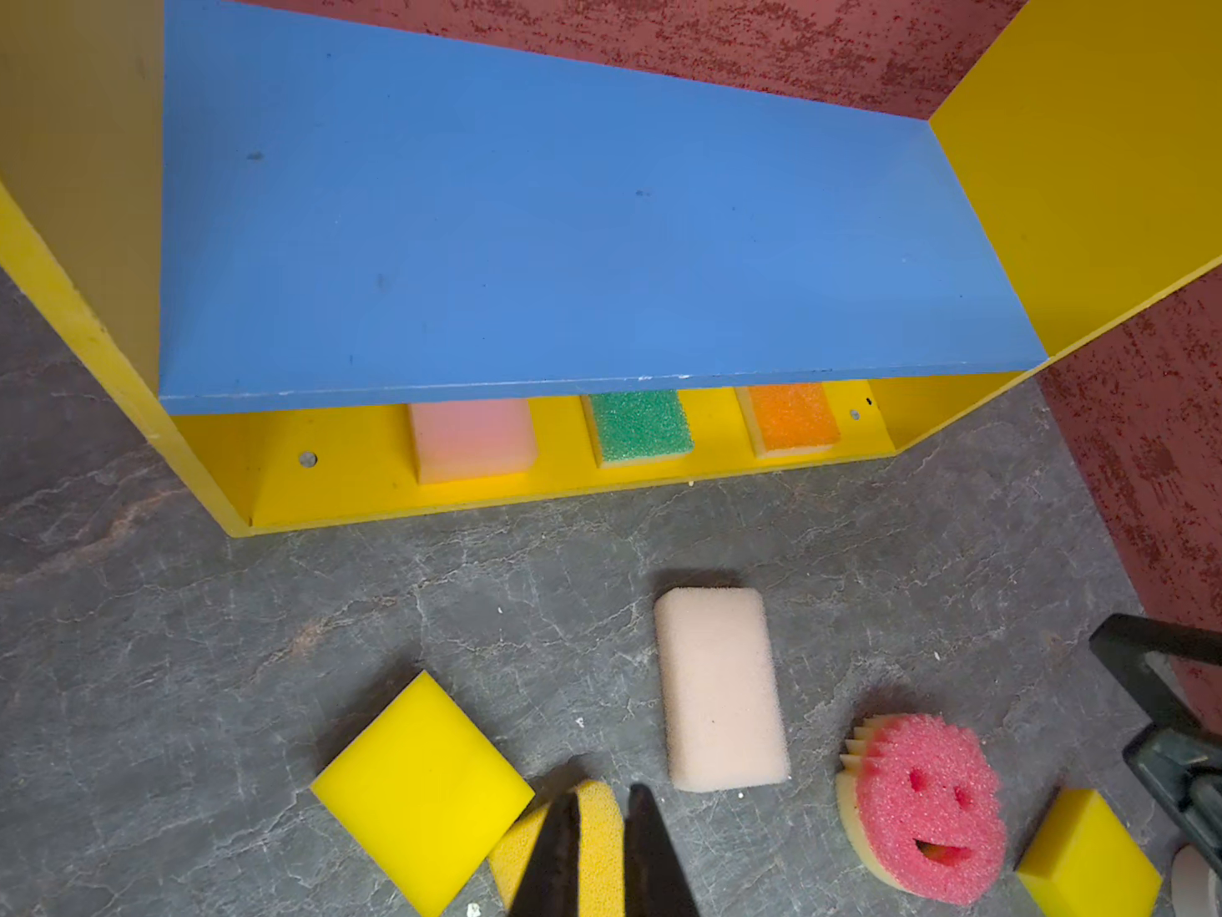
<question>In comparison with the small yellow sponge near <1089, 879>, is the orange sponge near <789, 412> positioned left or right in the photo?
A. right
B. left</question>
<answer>B. left</answer>
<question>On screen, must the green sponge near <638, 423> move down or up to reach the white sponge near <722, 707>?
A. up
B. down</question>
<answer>B. down</answer>
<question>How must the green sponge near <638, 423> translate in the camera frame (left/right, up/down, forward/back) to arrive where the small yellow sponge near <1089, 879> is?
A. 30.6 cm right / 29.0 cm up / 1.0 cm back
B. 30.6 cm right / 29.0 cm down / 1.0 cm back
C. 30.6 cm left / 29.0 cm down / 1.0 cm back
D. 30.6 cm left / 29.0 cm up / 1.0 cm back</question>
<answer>B. 30.6 cm right / 29.0 cm down / 1.0 cm back</answer>
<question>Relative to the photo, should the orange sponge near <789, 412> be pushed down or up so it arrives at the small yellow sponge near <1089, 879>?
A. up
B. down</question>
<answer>B. down</answer>
